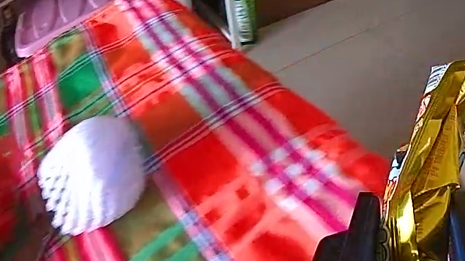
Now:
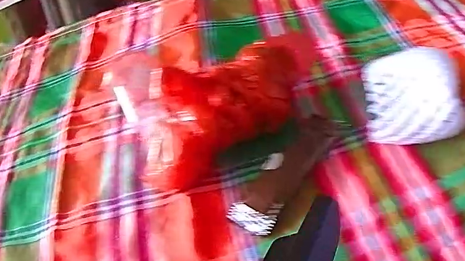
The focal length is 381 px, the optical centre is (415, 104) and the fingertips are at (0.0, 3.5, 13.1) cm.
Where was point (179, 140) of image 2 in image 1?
out of view
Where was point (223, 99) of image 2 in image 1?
out of view
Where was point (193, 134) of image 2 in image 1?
out of view
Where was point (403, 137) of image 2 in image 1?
[84, 225]
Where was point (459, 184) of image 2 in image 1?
out of view
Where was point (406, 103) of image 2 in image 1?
[69, 192]
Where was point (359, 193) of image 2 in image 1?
out of view
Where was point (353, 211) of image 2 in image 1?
out of view
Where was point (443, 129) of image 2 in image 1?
[109, 209]
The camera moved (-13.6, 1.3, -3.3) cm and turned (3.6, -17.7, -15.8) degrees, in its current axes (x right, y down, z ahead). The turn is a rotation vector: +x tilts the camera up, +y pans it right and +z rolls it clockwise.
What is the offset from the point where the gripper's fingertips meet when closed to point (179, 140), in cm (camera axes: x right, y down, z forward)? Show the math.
In image 1: out of view, so can't triangulate
Estimated depth: about 17.1 cm
Right of the camera: about -12.4 cm
Down from the camera: about 1.9 cm
Offset = (right, down, depth) - fingertips = (-12.4, 1.9, 17.1) - (0.0, 3.5, 13.1) = (-12.4, -1.6, 4.0) cm
Is that point where the fingertips would close? no
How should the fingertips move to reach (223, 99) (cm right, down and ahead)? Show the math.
In image 1: out of view, so can't triangulate
Estimated depth: about 18.9 cm
Right of the camera: about -10.5 cm
Down from the camera: about -0.2 cm
Offset = (right, down, depth) - fingertips = (-10.5, -0.2, 18.9) - (0.0, 3.5, 13.1) = (-10.5, -3.7, 5.8) cm
Is that point where the fingertips would close? no
